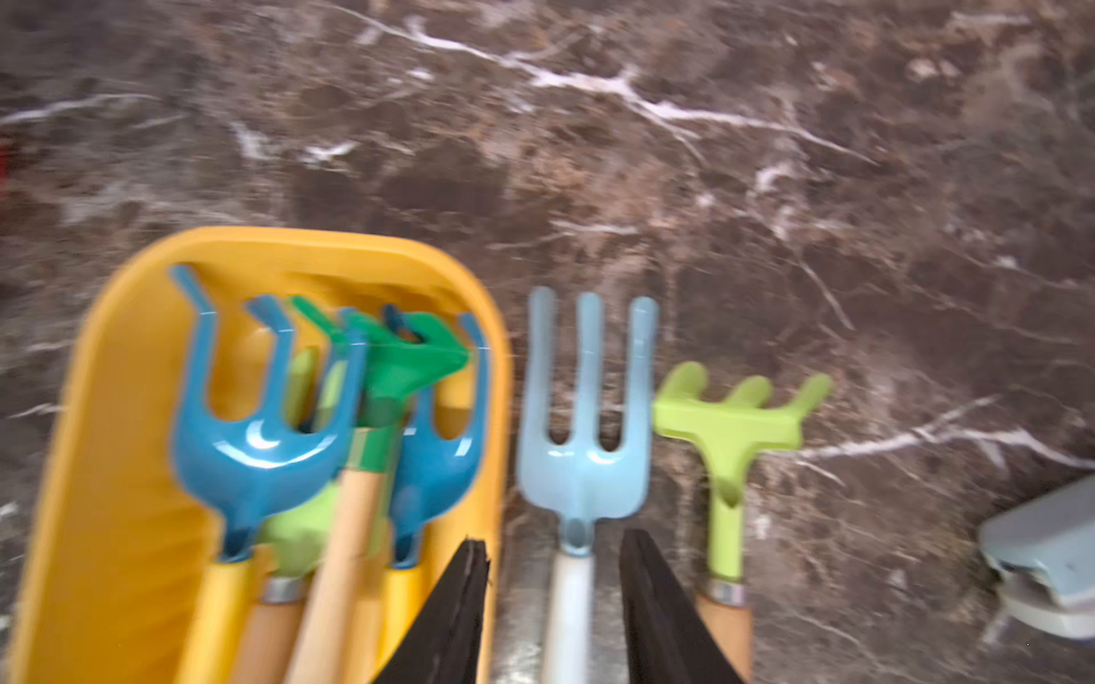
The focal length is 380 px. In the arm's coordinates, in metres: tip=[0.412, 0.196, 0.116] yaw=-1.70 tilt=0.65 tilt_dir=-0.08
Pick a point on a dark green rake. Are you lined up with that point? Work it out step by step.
Dark green rake: pixel (409, 362)
Where the gripper would land if lowered vertically: (552, 492)
Error right in the image ≈ -0.069 m
Error up in the image ≈ 0.057 m
Image right, in the arm's axes = (cos(yaw), sin(yaw)) = (cos(-1.70), sin(-1.70)) = (-0.129, -0.992)
Image up, in the arm's axes = (-sin(yaw), cos(yaw)) = (0.992, -0.129)
Move = error right × image right + error up × image up = -0.069 × (-0.129, -0.992) + 0.057 × (0.992, -0.129) = (0.065, 0.061) m
Target = tip + move = (0.412, 0.196) + (0.065, 0.061) = (0.477, 0.257) m
Length of the move = √(0.065² + 0.061²) = 0.089 m
Lined up (within 0.02 m)? 0.089 ≥ 0.02, so no
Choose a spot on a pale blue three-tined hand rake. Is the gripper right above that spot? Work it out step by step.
Pale blue three-tined hand rake: pixel (583, 468)
Where the gripper would land if lowered vertically: (552, 492)
Error right in the image ≈ 0.016 m
Error up in the image ≈ 0.010 m
Image right, in the arm's axes = (cos(yaw), sin(yaw)) = (cos(-1.70), sin(-1.70)) = (-0.129, -0.992)
Image up, in the arm's axes = (-sin(yaw), cos(yaw)) = (0.992, -0.129)
Move = error right × image right + error up × image up = 0.016 × (-0.129, -0.992) + 0.010 × (0.992, -0.129) = (0.008, -0.017) m
Target = tip + move = (0.412, 0.196) + (0.008, -0.017) = (0.420, 0.179) m
Length of the move = √(0.008² + (-0.017)²) = 0.019 m
Lined up (within 0.02 m)? 0.019 < 0.02, so yes
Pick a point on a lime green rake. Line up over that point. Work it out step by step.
Lime green rake: pixel (732, 420)
Where the gripper would land if lowered vertically: (552, 492)
Error right in the image ≈ 0.090 m
Error up in the image ≈ 0.033 m
Image right, in the arm's axes = (cos(yaw), sin(yaw)) = (cos(-1.70), sin(-1.70)) = (-0.129, -0.992)
Image up, in the arm's axes = (-sin(yaw), cos(yaw)) = (0.992, -0.129)
Move = error right × image right + error up × image up = 0.090 × (-0.129, -0.992) + 0.033 × (0.992, -0.129) = (0.021, -0.094) m
Target = tip + move = (0.412, 0.196) + (0.021, -0.094) = (0.433, 0.102) m
Length of the move = √(0.021² + (-0.094)²) = 0.096 m
Lined up already (within 0.02 m)? 0.096 ≥ 0.02, so no
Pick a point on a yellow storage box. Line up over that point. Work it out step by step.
Yellow storage box: pixel (118, 367)
Where the gripper would land if lowered vertically: (552, 492)
Error right in the image ≈ -0.173 m
Error up in the image ≈ 0.050 m
Image right, in the arm's axes = (cos(yaw), sin(yaw)) = (cos(-1.70), sin(-1.70)) = (-0.129, -0.992)
Image up, in the arm's axes = (-sin(yaw), cos(yaw)) = (0.992, -0.129)
Move = error right × image right + error up × image up = -0.173 × (-0.129, -0.992) + 0.050 × (0.992, -0.129) = (0.072, 0.165) m
Target = tip + move = (0.412, 0.196) + (0.072, 0.165) = (0.484, 0.361) m
Length of the move = √(0.072² + 0.165²) = 0.180 m
Lined up already (within 0.02 m)? 0.180 ≥ 0.02, so no
